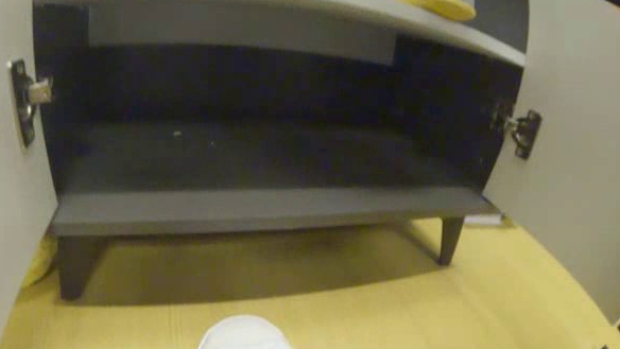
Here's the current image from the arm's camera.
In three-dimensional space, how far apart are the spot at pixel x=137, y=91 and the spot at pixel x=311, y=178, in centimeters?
31.0cm
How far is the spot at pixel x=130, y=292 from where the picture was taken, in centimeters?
28.4cm
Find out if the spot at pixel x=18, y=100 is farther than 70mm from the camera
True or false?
true
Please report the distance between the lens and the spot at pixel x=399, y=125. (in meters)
0.600m
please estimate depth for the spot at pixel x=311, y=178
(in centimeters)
34.1cm
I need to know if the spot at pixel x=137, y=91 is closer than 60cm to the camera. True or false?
true
